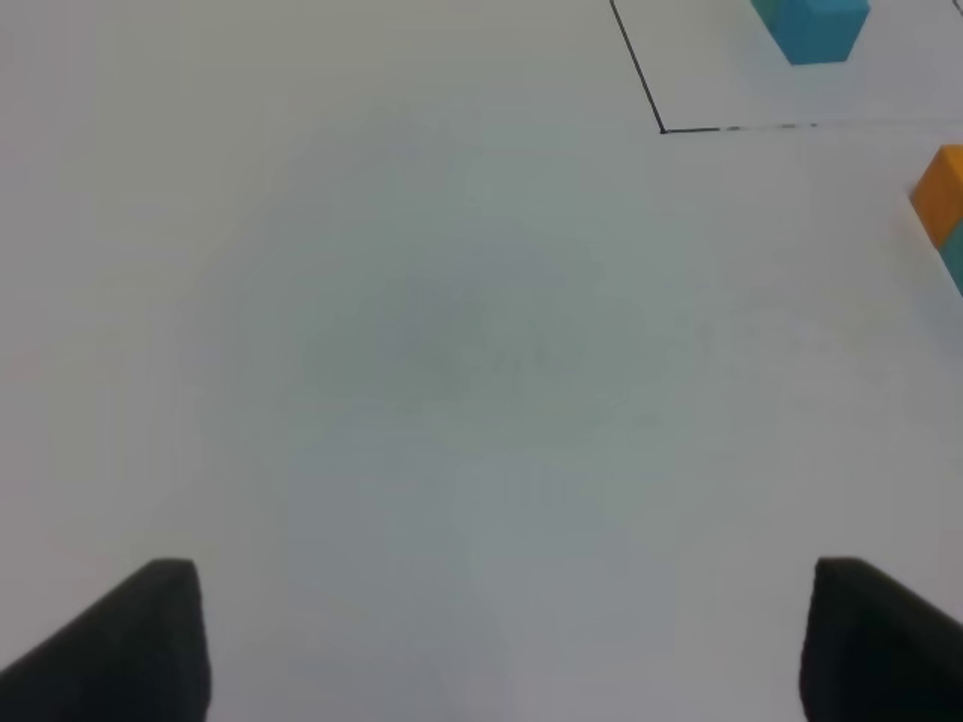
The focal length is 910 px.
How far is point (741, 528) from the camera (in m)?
0.370
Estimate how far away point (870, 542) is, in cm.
37.1
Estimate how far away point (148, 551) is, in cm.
34.6
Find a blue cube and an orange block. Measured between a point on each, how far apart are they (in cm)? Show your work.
Blue cube: at (814, 30), depth ≈ 57.6 cm
Orange block: at (938, 196), depth ≈ 48.6 cm
Difference across the image ≈ 12.5 cm
Depth difference = 57.6 - 48.6 = 9.0 cm
Total distance = √(difference across the image² + depth difference²) = √(12.5² + 9.0²) = 15.4 cm
